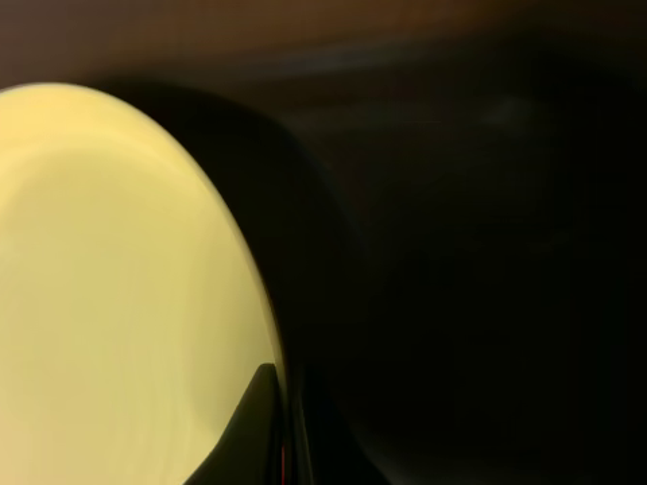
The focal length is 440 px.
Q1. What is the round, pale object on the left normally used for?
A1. Serving or holding food

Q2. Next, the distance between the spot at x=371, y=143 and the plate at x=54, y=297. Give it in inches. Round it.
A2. approx. 5 inches

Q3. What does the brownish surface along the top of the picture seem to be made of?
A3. It might be wood, but it's too dark and blurry to be sure.

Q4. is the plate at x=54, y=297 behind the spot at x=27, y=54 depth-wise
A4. no

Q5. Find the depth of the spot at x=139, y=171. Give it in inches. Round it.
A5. approx. 5 inches

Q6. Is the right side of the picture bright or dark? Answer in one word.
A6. Dark

